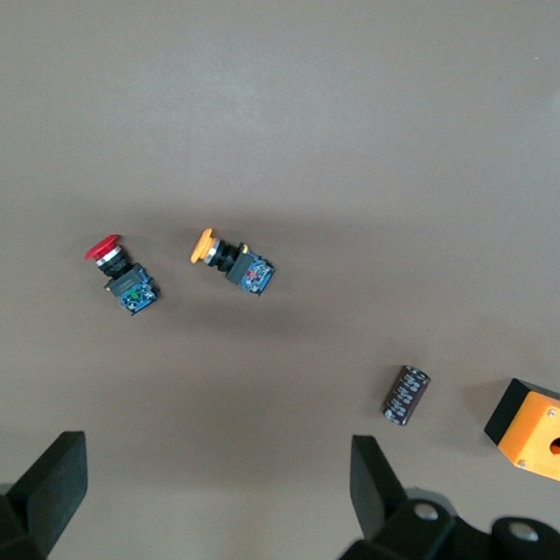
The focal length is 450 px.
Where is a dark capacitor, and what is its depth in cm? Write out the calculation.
Position in the image: (407, 394)
Endpoints: (392, 421), (418, 369)
Size in the image = sqrt((418 - 392)^2 + (421 - 369)^2) = 58 px
Actual size: about 6.5 cm
Distance = focal length * actual size / size in the image = 450 * 6.5 / 58 = 50.4 cm
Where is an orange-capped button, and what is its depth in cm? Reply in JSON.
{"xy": [233, 263], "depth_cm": 44.9}
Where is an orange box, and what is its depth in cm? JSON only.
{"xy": [544, 428], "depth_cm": 46.6}
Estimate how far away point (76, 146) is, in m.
0.437
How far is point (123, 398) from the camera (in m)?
0.509
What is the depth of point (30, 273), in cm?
46.8
